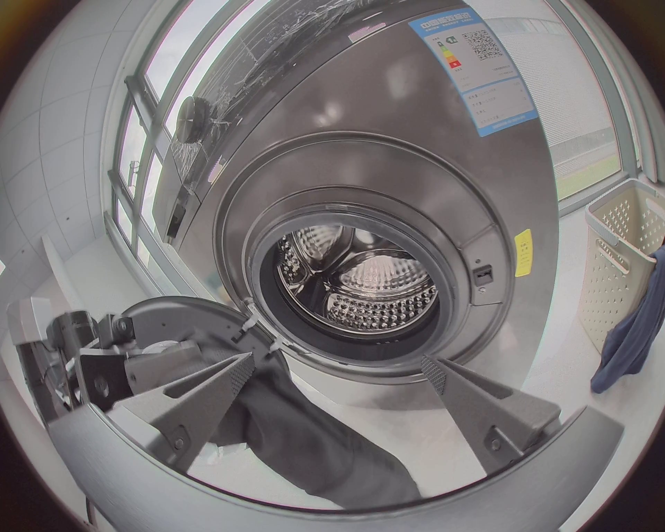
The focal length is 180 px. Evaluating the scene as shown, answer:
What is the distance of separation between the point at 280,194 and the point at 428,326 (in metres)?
0.306

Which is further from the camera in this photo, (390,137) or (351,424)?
(351,424)

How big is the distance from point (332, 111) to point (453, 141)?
0.101 meters

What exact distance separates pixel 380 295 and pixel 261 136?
1.734 ft

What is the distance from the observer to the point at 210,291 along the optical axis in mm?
370

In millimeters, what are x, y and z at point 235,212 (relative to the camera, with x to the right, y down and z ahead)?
(-133, -73, 222)

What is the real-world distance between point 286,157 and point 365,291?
1.604 ft

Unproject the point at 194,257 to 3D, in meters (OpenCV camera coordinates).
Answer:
(-0.281, -0.017, 0.309)

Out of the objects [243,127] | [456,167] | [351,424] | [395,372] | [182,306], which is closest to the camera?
[456,167]

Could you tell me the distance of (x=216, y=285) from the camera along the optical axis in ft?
1.117

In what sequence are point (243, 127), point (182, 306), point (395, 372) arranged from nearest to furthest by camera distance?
1. point (243, 127)
2. point (182, 306)
3. point (395, 372)

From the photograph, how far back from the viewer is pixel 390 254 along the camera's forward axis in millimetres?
510

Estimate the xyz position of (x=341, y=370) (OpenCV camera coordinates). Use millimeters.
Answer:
(21, 248, 388)

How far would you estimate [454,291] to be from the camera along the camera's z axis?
185mm

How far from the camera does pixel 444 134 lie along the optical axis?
106mm

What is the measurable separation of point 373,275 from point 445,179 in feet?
1.482

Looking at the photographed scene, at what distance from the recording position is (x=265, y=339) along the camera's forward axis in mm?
349

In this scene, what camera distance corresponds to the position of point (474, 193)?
0.124 meters

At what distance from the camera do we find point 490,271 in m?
0.156

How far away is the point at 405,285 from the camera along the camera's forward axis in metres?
0.535

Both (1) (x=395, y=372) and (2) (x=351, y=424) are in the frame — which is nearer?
(1) (x=395, y=372)

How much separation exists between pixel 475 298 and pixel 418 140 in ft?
0.614

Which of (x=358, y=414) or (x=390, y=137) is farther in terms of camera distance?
(x=358, y=414)
